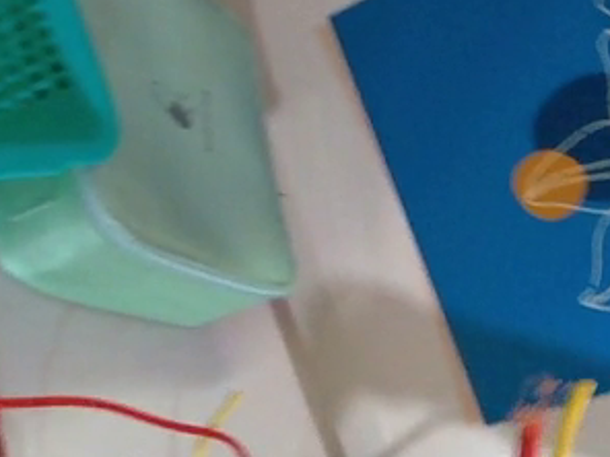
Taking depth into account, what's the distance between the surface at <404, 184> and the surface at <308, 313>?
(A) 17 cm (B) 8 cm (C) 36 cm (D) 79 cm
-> A
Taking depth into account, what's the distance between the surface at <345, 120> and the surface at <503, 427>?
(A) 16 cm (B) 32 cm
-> B
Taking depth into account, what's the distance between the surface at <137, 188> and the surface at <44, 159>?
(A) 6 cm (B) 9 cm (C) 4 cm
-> B
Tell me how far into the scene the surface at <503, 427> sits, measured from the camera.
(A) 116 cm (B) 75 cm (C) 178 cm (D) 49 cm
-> B
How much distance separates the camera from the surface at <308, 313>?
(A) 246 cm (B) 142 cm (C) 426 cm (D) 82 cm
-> D
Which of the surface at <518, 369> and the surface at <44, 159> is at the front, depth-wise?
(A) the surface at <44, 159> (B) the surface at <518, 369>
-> A
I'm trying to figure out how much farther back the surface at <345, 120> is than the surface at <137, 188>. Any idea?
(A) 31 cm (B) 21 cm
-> A
